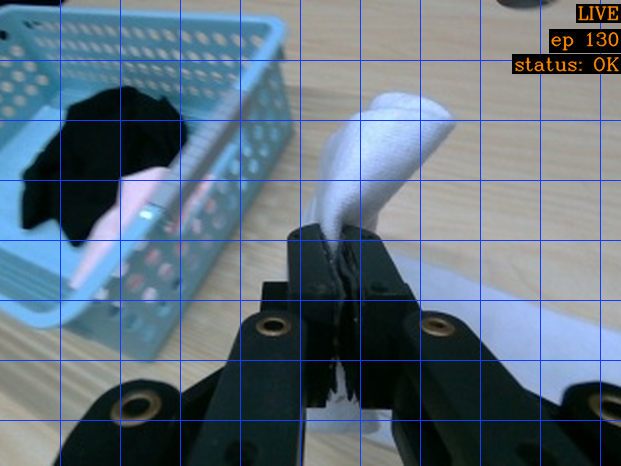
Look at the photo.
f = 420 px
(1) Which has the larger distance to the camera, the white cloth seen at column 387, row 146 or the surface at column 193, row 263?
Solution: surface at column 193, row 263
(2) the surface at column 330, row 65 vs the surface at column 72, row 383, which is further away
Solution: surface at column 330, row 65
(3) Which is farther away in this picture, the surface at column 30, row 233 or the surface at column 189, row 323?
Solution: surface at column 30, row 233
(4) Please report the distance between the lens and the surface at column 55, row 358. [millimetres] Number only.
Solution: 246
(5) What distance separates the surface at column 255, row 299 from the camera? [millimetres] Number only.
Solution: 243
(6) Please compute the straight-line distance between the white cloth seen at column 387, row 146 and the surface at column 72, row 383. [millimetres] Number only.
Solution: 227
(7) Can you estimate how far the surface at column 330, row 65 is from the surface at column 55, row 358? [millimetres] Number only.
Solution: 294
